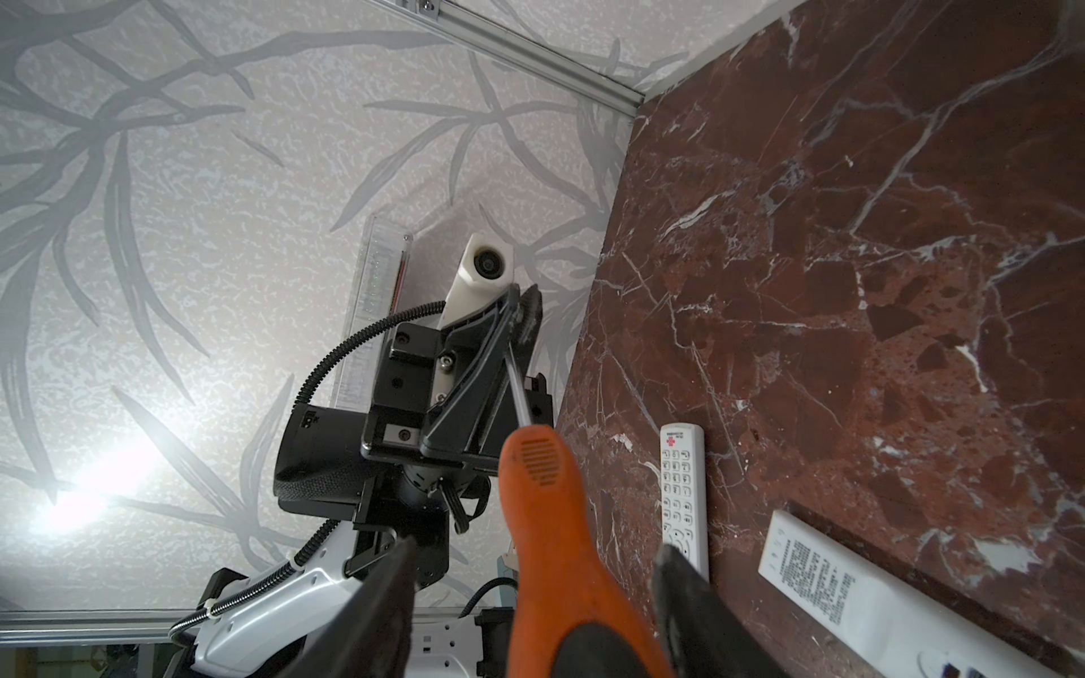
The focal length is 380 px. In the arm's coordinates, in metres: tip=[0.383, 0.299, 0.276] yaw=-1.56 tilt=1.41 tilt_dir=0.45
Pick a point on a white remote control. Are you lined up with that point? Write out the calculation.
White remote control: at (680, 436)
Going straight down, the gripper lands at: (1070, 596)
Error right in the picture ≈ -0.183 m
Error up in the picture ≈ 0.143 m
Picture right, in the arm's axes = (cos(yaw), sin(yaw)) = (cos(-1.56), sin(-1.56)) = (0.011, -1.000)
Picture up, in the arm's axes = (-sin(yaw), cos(yaw)) = (1.000, 0.011)
Move = error right × picture right + error up × picture up = -0.183 × (0.011, -1.000) + 0.143 × (1.000, 0.011) = (0.141, 0.185) m
New position = tip + move = (0.383, 0.299) + (0.141, 0.185) = (0.524, 0.484) m
Distance to move = √(0.141² + 0.185²) = 0.233 m
Lined up (within 0.02 m)? 0.233 ≥ 0.02, so no
